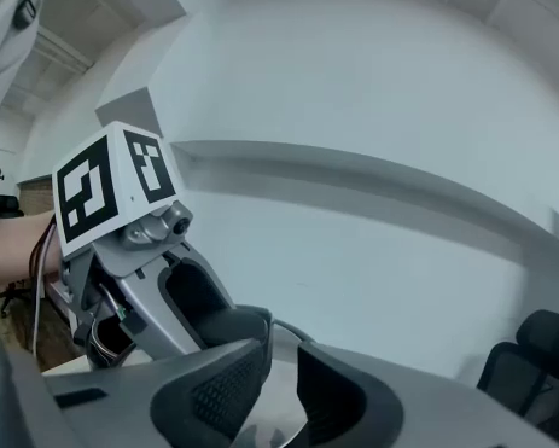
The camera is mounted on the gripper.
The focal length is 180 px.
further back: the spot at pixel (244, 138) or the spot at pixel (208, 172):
the spot at pixel (208, 172)
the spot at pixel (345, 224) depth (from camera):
63.9 cm
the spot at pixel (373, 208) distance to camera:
62.8 cm
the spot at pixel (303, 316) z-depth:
61.5 cm
